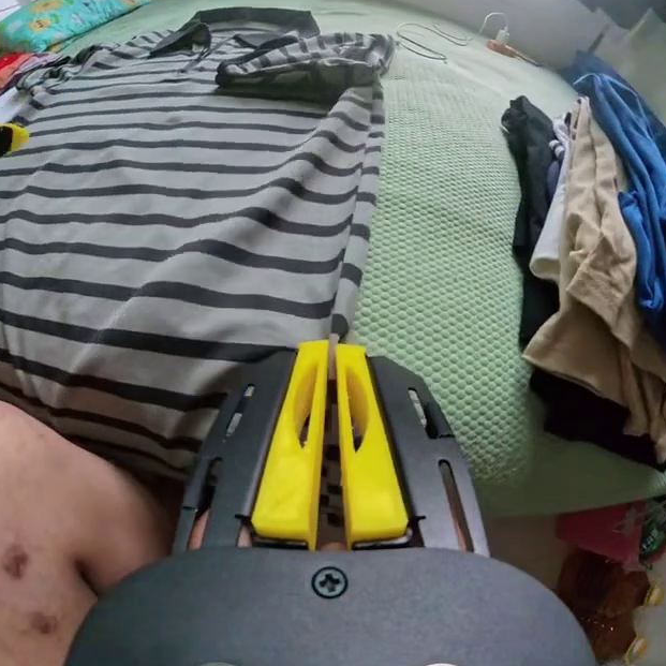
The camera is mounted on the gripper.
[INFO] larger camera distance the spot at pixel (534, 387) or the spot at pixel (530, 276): the spot at pixel (530, 276)
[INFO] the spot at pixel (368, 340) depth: 190 millimetres
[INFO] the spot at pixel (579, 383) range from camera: 156 millimetres
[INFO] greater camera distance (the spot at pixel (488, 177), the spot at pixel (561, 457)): the spot at pixel (488, 177)
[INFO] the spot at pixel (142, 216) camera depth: 187 millimetres
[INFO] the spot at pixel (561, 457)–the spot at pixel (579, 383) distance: 83 millimetres
